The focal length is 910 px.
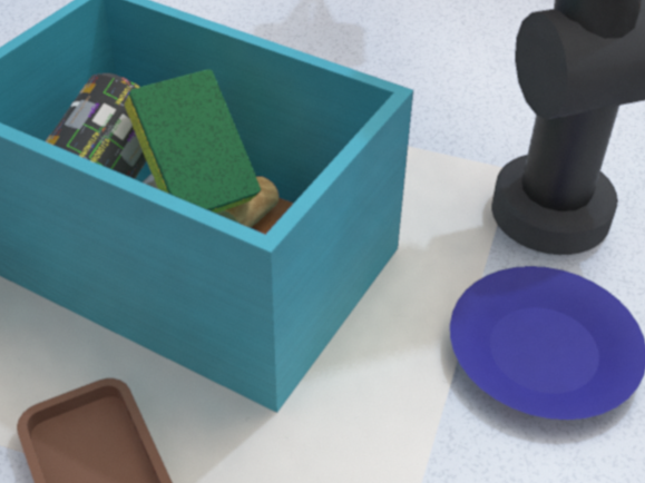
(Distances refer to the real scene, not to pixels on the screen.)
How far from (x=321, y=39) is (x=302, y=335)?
1.584 ft

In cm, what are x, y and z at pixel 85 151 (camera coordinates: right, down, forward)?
(-18.3, -6.9, 70.6)

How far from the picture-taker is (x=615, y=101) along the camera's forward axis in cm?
70.0

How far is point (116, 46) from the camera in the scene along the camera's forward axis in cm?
80.9

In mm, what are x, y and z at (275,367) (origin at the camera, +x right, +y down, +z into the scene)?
(-33, 88, 638)

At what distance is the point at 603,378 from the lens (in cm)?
69.2

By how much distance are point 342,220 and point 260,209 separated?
11.4 cm

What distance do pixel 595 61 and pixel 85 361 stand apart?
0.449 meters

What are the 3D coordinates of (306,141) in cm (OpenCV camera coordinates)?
(-1.3, -8.3, 76.0)

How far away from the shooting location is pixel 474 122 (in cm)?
93.3

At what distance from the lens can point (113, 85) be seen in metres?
0.724

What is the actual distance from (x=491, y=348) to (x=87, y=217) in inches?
12.75

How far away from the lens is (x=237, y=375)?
672 millimetres

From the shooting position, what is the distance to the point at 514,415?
0.677 meters

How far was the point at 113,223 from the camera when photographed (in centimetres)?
62.9

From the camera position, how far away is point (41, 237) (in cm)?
69.4

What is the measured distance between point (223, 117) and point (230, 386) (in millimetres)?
207
